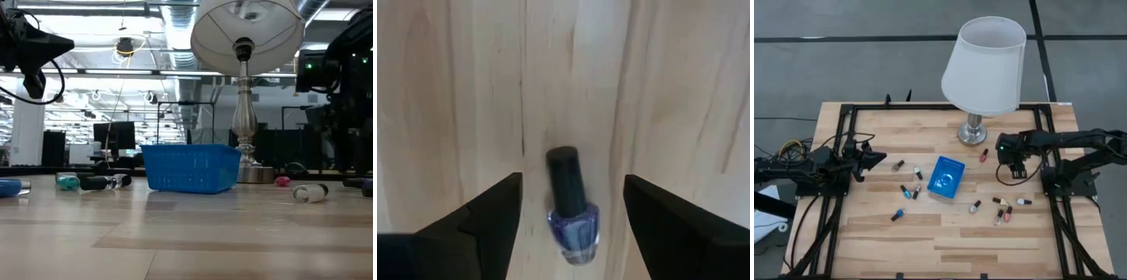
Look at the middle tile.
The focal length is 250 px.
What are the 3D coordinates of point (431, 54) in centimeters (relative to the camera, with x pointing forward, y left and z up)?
(10.2, 5.5, 3.6)

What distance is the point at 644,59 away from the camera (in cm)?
12.2

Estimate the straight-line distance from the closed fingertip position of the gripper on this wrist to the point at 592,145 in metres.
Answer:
0.03

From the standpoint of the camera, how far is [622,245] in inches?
6.13

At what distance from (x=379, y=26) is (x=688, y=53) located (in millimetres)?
138

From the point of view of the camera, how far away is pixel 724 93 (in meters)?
0.14

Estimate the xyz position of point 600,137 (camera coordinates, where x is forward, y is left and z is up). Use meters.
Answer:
(0.130, -0.019, 0.001)

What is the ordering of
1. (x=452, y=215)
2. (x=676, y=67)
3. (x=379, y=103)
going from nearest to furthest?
1. (x=452, y=215)
2. (x=379, y=103)
3. (x=676, y=67)

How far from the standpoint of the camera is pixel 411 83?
10.4cm

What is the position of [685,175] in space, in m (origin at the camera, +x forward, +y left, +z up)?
(0.149, -0.070, -0.020)

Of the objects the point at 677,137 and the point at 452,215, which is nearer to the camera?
the point at 452,215

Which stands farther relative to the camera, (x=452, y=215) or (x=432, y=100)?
(x=432, y=100)

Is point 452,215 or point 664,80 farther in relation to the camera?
point 664,80

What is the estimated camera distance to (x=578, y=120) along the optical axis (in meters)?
0.12

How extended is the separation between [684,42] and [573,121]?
0.213 feet

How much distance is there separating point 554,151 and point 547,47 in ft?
0.16

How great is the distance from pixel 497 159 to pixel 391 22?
72mm

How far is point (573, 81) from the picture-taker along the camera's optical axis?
119mm

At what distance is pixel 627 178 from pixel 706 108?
0.225ft

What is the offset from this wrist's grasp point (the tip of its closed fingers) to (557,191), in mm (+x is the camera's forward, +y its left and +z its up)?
(14, 7, -6)

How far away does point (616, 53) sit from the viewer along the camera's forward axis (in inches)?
4.67

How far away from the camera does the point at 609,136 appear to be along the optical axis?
0.13m

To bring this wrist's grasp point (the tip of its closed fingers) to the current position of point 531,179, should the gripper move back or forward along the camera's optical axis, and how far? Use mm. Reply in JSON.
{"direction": "forward", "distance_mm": 20}

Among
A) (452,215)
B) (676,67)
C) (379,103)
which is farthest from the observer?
(676,67)

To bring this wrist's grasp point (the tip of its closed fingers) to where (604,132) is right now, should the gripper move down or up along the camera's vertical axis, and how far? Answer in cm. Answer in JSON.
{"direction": "up", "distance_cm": 2.3}

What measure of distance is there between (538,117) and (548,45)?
0.108 ft

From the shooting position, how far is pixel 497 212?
69 millimetres
